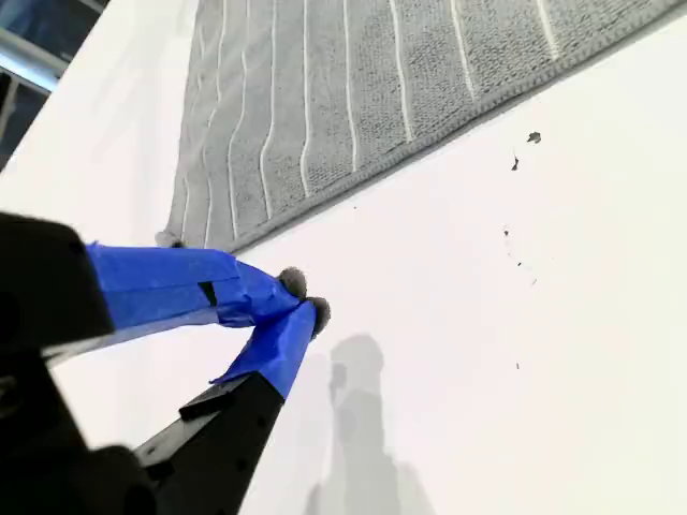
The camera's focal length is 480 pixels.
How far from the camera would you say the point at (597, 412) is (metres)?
Around 0.104 metres.
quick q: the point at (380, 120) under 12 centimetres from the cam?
No
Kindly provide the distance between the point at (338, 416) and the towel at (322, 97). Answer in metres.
Just about 0.136 metres.
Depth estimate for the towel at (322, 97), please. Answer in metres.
The towel at (322, 97) sits about 0.215 metres away.
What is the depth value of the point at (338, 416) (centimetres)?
It's roughly 15.3 centimetres from the lens.
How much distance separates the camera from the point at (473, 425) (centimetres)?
Somewhere near 12.2 centimetres.
